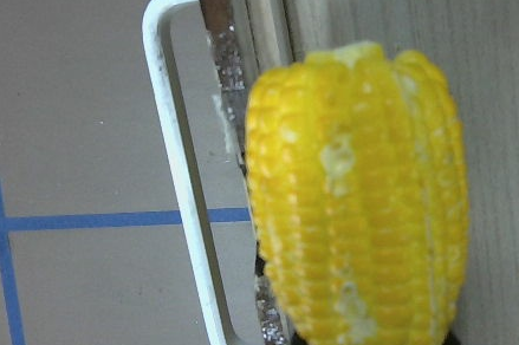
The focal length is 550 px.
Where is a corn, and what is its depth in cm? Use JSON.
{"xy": [358, 186], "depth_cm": 10.8}
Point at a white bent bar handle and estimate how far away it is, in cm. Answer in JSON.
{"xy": [167, 8], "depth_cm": 21.5}
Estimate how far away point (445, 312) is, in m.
0.119
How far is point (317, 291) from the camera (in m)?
0.112
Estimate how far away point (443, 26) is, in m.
0.204
